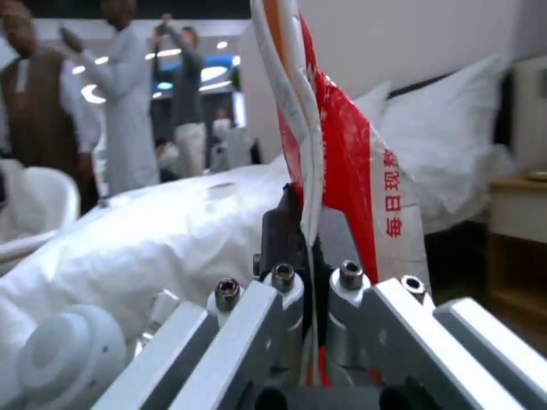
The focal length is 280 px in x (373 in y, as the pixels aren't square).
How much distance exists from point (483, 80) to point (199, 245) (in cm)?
146.1

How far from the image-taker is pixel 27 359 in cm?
28.4

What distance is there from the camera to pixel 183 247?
2.380 ft

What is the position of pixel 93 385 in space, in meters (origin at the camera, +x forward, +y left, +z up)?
(0.296, 0.194, -0.146)

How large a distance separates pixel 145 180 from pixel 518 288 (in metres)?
2.245

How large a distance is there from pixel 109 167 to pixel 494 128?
2425 mm

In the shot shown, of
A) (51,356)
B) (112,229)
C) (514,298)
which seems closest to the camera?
(51,356)

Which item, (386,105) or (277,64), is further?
(386,105)

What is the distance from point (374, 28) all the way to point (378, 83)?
0.297 metres

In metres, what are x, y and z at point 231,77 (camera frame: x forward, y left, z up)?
(4.882, 0.746, 1.686)

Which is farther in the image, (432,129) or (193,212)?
(432,129)

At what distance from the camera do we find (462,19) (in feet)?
4.925

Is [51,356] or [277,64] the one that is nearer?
[277,64]

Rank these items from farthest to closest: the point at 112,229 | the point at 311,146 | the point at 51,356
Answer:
1. the point at 112,229
2. the point at 51,356
3. the point at 311,146

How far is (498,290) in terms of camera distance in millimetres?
1178

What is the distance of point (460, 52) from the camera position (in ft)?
5.041

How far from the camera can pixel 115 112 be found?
2018 mm

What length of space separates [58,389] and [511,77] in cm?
184.5

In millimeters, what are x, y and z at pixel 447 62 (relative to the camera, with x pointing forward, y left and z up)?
(1613, -1010, 624)

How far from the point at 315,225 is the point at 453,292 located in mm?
1533

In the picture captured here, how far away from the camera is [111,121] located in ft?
6.644

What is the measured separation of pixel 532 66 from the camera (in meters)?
1.270

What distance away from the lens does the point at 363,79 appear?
2.238 meters
